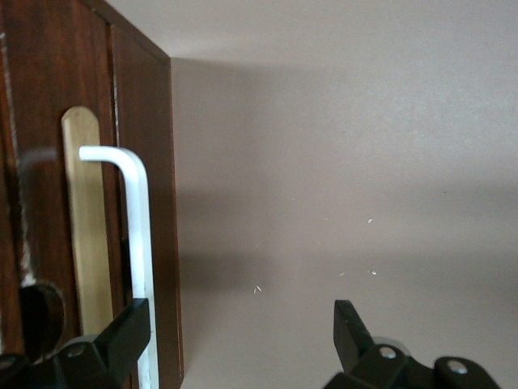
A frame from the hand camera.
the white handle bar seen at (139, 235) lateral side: left
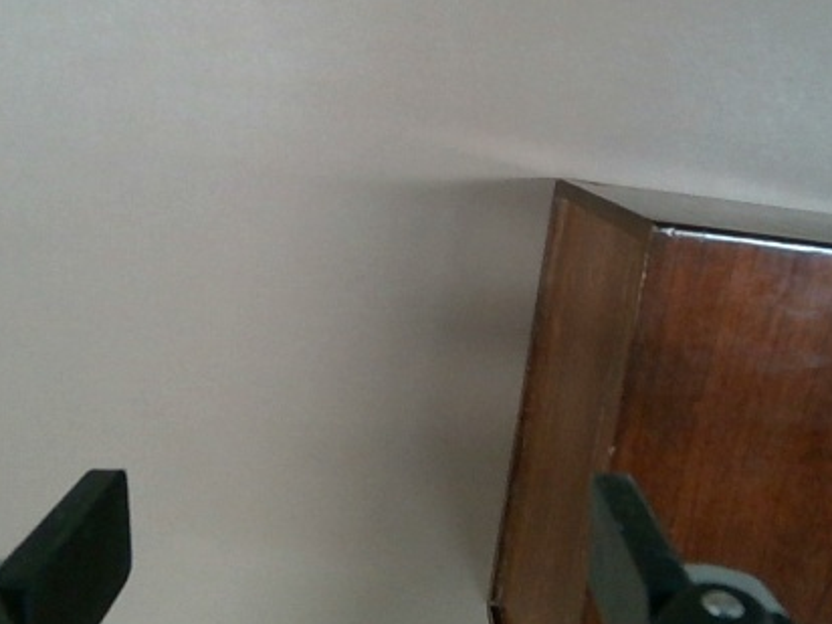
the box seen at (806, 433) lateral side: right
